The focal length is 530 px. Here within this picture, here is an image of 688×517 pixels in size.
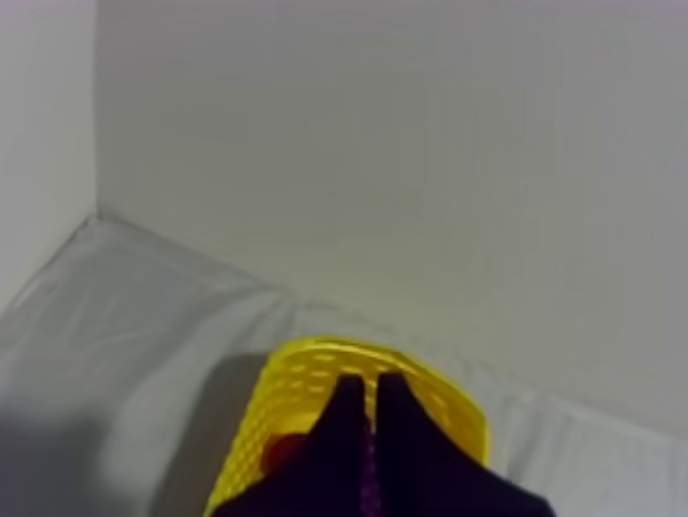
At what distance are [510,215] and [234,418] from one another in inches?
12.20

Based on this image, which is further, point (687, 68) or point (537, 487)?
point (537, 487)

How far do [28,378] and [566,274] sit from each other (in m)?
0.522

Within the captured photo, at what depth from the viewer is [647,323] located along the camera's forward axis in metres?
0.478

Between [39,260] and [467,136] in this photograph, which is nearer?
[467,136]

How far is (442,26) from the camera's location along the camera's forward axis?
36.6cm

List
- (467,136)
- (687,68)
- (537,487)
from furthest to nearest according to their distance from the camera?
(537,487)
(467,136)
(687,68)

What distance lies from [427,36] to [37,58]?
316mm

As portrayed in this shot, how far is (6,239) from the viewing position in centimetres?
42.6

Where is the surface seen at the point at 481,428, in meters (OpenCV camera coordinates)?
(0.114, 0.141, 0.416)

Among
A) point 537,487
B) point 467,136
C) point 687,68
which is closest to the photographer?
point 687,68

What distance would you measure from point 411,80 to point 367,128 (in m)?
0.059

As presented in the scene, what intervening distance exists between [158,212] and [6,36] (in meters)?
0.283

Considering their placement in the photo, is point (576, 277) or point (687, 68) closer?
point (687, 68)

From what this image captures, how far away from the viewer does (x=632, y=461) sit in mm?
536

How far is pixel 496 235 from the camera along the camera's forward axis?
46.8 centimetres

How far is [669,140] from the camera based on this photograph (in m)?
0.361

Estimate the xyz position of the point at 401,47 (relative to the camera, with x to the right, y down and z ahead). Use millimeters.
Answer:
(44, -162, 384)

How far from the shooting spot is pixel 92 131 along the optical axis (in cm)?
50.9

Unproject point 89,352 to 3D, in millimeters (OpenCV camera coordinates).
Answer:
(-249, 91, 472)

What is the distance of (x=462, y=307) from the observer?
53.3cm

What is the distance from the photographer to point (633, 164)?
1.259ft

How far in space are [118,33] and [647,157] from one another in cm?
47.8
